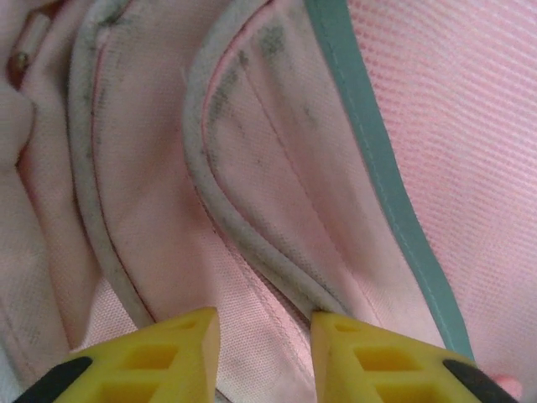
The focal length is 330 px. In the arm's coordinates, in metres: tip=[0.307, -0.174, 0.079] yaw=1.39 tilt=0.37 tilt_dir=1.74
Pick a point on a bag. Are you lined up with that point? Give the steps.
Bag: at (274, 161)
Spot straight below the gripper: (255, 306)
Gap right in the picture ≈ 0.007 m
Gap up in the picture ≈ 0.043 m
Picture right, in the arm's axes = (cos(yaw), sin(yaw)) = (cos(1.39), sin(1.39)) = (0.180, 0.984)
Picture up, in the arm's axes = (-sin(yaw), cos(yaw)) = (-0.984, 0.180)
Move = gap right × picture right + gap up × picture up = 0.007 × (0.180, 0.984) + 0.043 × (-0.984, 0.180) = (-0.041, 0.015) m
Target = tip + move = (0.307, -0.174) + (-0.041, 0.015) = (0.266, -0.159) m
Distance to move = √((-0.041)² + 0.015²) = 0.044 m
Lined up (within 0.02 m)? 0.044 ≥ 0.02, so no
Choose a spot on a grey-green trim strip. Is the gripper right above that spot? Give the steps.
Grey-green trim strip: at (329, 14)
Spot straight below the gripper: (255, 306)
Gap right in the picture ≈ 0.022 m
Gap up in the picture ≈ 0.081 m
Picture right, in the arm's axes = (cos(yaw), sin(yaw)) = (cos(1.39), sin(1.39)) = (0.180, 0.984)
Picture up, in the arm's axes = (-sin(yaw), cos(yaw)) = (-0.984, 0.180)
Move = gap right × picture right + gap up × picture up = 0.022 × (0.180, 0.984) + 0.081 × (-0.984, 0.180) = (-0.076, 0.036) m
Target = tip + move = (0.307, -0.174) + (-0.076, 0.036) = (0.231, -0.138) m
Distance to move = √((-0.076)² + 0.036²) = 0.084 m
Lined up (within 0.02 m)? 0.084 ≥ 0.02, so no
